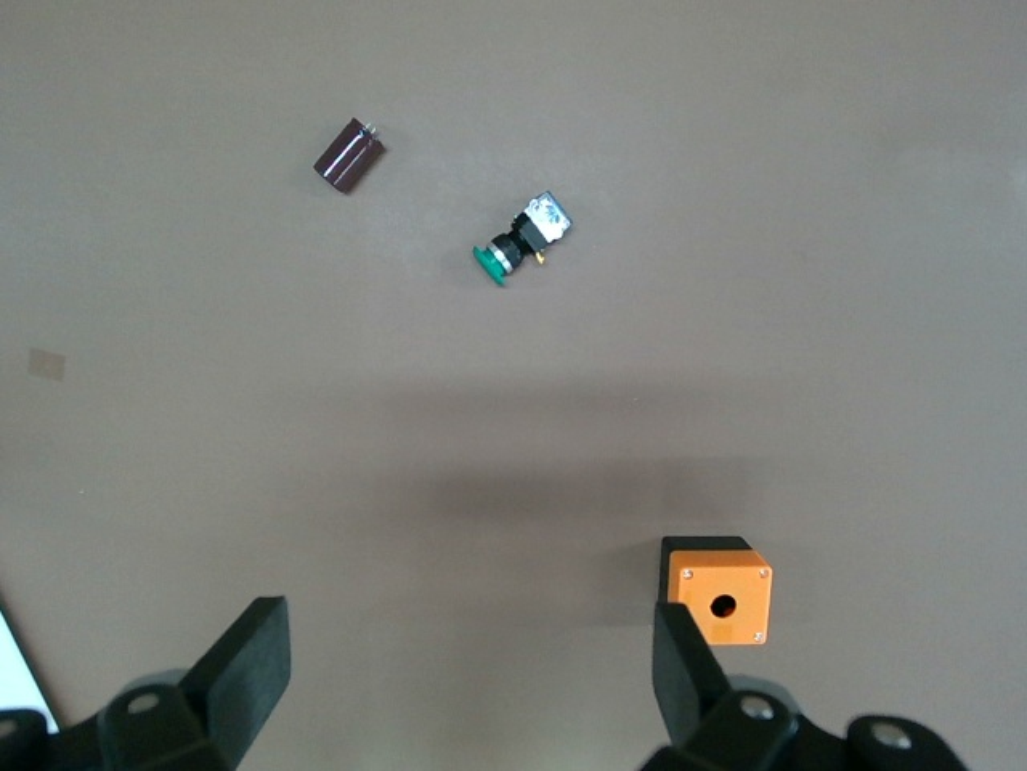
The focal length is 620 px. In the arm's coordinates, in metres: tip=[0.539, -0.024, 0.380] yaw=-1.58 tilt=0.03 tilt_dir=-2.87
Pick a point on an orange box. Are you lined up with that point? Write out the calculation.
Orange box: at (719, 595)
Where the gripper would land: (496, 392)
Error right in the image ≈ 0.186 m
Error up in the image ≈ -0.165 m
Image right, in the arm's axes = (cos(yaw), sin(yaw)) = (cos(-1.58), sin(-1.58)) = (-0.009, -1.000)
Image up, in the arm's axes = (-sin(yaw), cos(yaw)) = (1.000, -0.009)
Move = error right · image right + error up · image up = 0.186 · (-0.009, -1.000) + (-0.165) · (1.000, -0.009) = (-0.167, -0.185) m
Goal = tip + move = (0.539, -0.024) + (-0.167, -0.185) = (0.372, -0.209) m
Length of the move = √((-0.167)² + (-0.185)²) = 0.249 m
Lined up (within 0.02 m)? 0.249 ≥ 0.02, so no
